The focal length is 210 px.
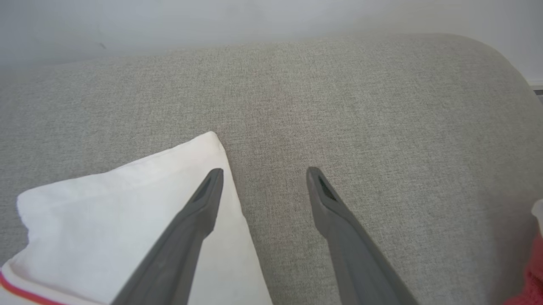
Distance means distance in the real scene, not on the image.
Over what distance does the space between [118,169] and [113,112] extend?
0.053 meters

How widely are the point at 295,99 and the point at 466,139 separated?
137 millimetres

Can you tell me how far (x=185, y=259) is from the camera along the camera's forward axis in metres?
0.066

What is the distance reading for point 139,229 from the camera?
0.126 metres

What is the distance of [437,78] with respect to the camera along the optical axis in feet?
0.598

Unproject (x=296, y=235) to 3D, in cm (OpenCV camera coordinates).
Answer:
(1.5, 4.1, 12.6)

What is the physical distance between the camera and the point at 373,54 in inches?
7.56

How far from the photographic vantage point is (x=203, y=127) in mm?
155

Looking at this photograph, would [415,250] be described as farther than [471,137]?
No

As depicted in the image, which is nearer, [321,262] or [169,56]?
[321,262]

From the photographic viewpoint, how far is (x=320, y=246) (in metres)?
0.125

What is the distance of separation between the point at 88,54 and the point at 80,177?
0.301 meters

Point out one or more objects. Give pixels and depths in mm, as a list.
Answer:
- grey cushion (381, 106): 165 mm

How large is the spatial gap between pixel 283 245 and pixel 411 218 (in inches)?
3.33

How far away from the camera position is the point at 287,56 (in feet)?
0.622

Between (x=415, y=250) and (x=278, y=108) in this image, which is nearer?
(x=415, y=250)

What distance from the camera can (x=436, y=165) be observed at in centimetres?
14.7

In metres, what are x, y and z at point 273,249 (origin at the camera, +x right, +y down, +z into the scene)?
(0.001, 0.048, 0.123)
